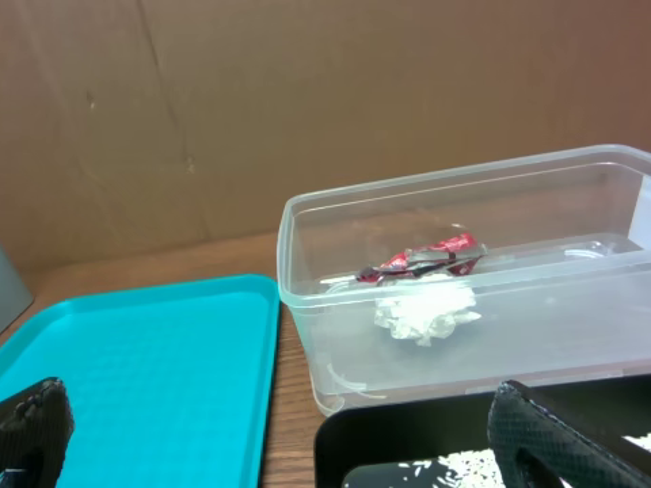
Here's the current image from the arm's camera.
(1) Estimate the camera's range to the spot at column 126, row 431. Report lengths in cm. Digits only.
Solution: 33
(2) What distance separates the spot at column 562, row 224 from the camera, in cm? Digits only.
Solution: 46
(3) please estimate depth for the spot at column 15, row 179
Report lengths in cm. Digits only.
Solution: 58
